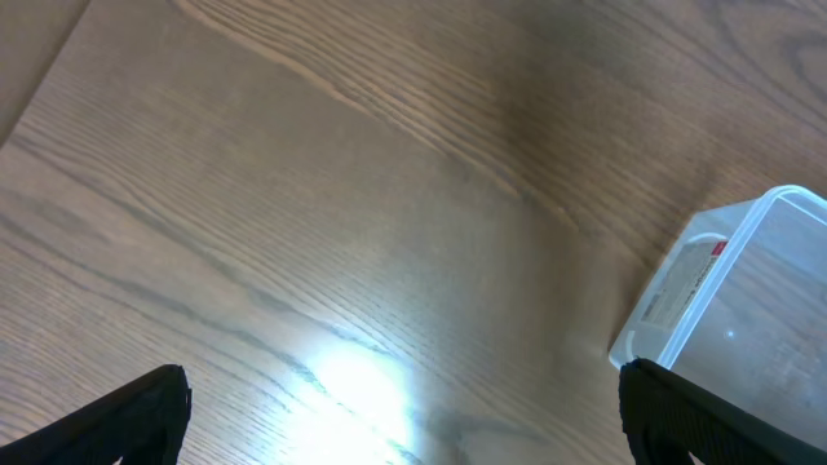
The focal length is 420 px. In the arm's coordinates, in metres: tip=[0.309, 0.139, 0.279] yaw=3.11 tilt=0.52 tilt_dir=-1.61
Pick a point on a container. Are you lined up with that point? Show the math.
Container: at (728, 322)
Going straight down, the gripper lands at: (413, 291)
Error right in the picture ~ 0.287 m
Error up in the picture ~ -0.026 m
Picture right, in the arm's axes = (cos(yaw), sin(yaw)) = (cos(3.11), sin(3.11)) = (-1.000, 0.032)
Picture up, in the arm's axes = (-sin(yaw), cos(yaw)) = (-0.032, -1.000)
Move = error right * picture right + error up * picture up = 0.287 * (-1.000, 0.032) + (-0.026) * (-0.032, -1.000) = (-0.286, 0.035) m
Target = tip + move = (0.309, 0.139) + (-0.286, 0.035) = (0.023, 0.174) m
Distance to move = sqrt((-0.286)**2 + 0.035**2) = 0.288 m
Lined up (within 0.02 m)? 0.288 >= 0.02, so no
